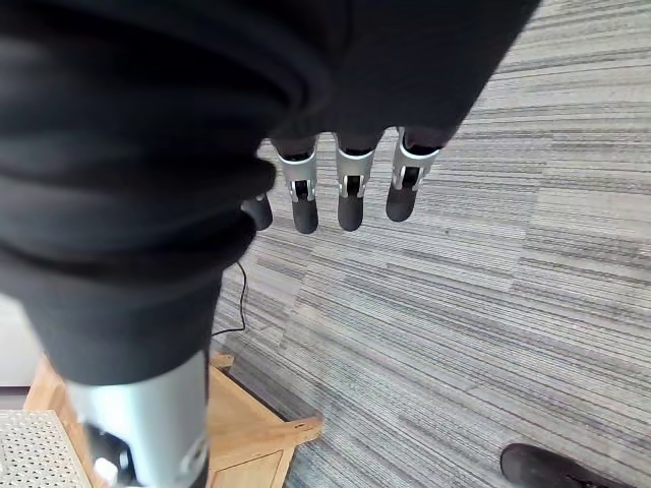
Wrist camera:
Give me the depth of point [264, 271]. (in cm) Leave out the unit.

92

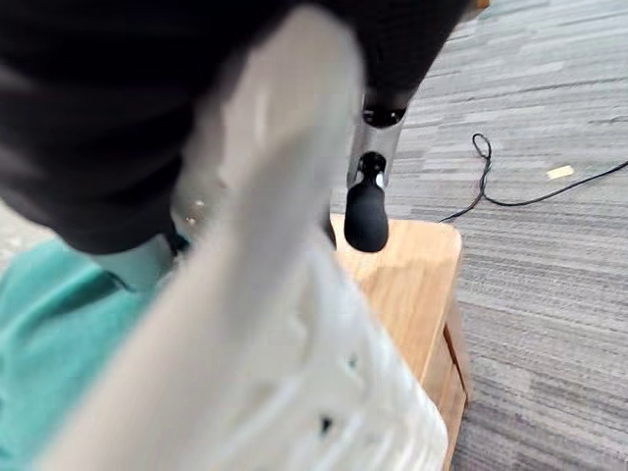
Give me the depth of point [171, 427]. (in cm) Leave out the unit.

6

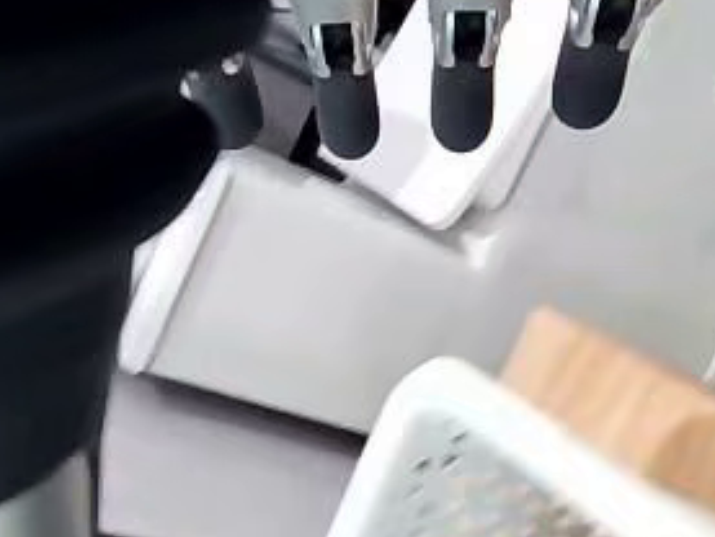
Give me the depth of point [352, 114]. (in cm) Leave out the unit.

19

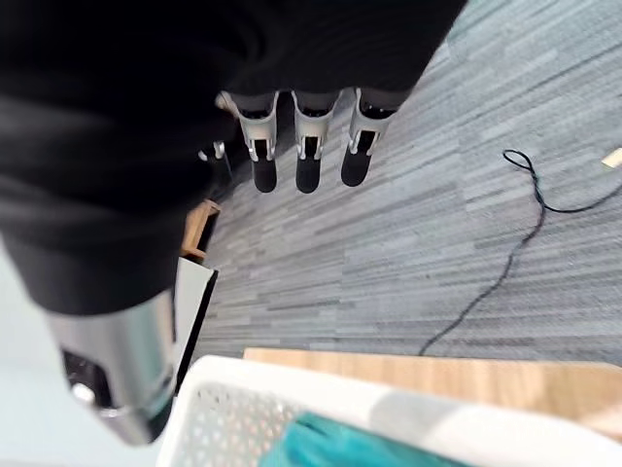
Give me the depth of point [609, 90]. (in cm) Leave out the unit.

67

